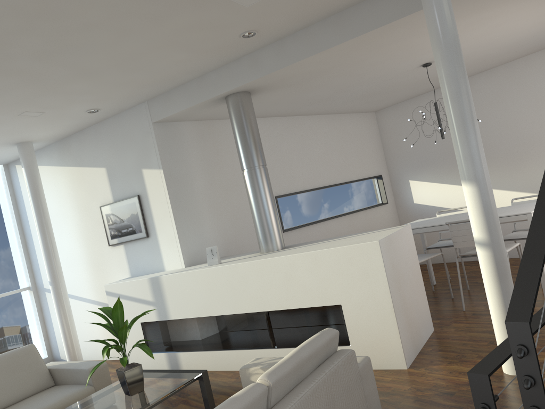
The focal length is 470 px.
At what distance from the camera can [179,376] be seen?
2986 mm

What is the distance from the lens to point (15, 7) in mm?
2261

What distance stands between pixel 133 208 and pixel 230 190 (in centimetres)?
95

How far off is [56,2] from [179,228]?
2345 millimetres

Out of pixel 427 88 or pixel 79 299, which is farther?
pixel 427 88

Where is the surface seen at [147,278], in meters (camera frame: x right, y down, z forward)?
(-1.10, 0.54, 4.15)

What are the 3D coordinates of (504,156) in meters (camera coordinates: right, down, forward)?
(2.67, -0.70, 5.44)

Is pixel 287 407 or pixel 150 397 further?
pixel 150 397

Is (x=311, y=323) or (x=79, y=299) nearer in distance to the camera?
(x=311, y=323)

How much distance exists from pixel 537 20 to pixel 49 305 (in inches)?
224

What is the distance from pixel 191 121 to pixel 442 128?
2.38 m

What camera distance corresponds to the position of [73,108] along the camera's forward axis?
402 centimetres

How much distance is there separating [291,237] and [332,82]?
1754mm

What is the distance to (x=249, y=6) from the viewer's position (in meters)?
2.83

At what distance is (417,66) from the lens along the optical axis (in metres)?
4.44

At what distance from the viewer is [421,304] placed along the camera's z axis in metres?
3.50

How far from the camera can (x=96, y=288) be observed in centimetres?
502

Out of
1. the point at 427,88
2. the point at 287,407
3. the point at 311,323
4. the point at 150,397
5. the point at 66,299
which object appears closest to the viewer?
the point at 287,407

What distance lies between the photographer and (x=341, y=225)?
582 centimetres

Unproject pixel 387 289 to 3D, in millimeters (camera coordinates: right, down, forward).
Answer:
(736, 467, 3015)

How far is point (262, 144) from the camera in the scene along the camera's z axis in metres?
5.15

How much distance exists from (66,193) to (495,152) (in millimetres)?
4867

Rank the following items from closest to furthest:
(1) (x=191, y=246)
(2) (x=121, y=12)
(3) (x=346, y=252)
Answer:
1. (2) (x=121, y=12)
2. (3) (x=346, y=252)
3. (1) (x=191, y=246)
